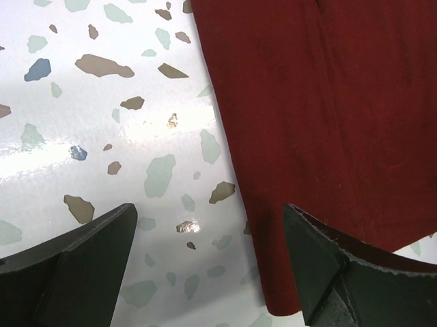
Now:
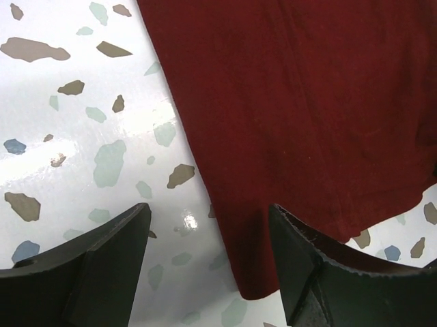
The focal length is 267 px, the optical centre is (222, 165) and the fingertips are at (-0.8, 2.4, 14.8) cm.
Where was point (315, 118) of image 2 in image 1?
[346, 149]
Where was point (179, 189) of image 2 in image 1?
[220, 205]
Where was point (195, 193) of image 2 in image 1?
[234, 210]
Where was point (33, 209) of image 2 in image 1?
[88, 212]
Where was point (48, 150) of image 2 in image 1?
[106, 159]
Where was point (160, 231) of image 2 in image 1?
[199, 243]
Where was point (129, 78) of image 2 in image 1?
[184, 98]
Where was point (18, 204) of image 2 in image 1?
[75, 207]
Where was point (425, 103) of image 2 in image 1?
out of view
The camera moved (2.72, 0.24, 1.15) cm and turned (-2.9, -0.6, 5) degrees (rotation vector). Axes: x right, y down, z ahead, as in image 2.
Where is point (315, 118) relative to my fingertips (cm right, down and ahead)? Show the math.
Same point in image 1: (346, 149)
Lens distortion: small
With the camera's turn undone = (346, 149) rotated by (2.9, 0.6, -5) degrees = (348, 124)
Parallax in x = 348 - 315 = 33 px
Pixels from centre = 348 - 222 = 126 px
Depth = (focal length * move right - pixels from centre * move ahead) / parallax = (267 * 2.72 - 126 * 1.15) / 33 = (726.24 - 144.9) / 33 = 581.34 / 33 = 17.6 cm
Right of the camera = (x - centre x) * depth / focal length = (315 - 222) * 17.6 / 267 = 6.1 cm
Down from the camera = (y - centre y) * depth / focal length = (118 - 165) * 17.6 / 267 = -3.1 cm
Offset = (right, down, depth) - fingertips = (6.1, -3.1, 17.6) - (-0.8, 2.4, 14.8) = (6.9, -5.5, 2.8) cm
Between the fingers? no
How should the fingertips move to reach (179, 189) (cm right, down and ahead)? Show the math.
Same point in image 1: (220, 205)
Lens distortion: small
With the camera's turn undone = (220, 205) rotated by (2.9, 0.6, -5) degrees = (226, 191)
Parallax in x = 226 - 179 = 47 px
Pixels from centre = 226 - 222 = 4 px
Depth = (focal length * move right - pixels from centre * move ahead) / parallax = (267 * 2.72 - 4 * 1.15) / 47 = (726.24 - 4.6) / 47 = 721.64 / 47 = 15.4 cm
Right of the camera = (x - centre x) * depth / focal length = (179 - 222) * 15.4 / 267 = -2.5 cm
Down from the camera = (y - centre y) * depth / focal length = (189 - 165) * 15.4 / 267 = 1.4 cm
Offset = (right, down, depth) - fingertips = (-2.5, 1.4, 15.4) - (-0.8, 2.4, 14.8) = (-1.7, -1.0, 0.6) cm
Between the fingers? maybe
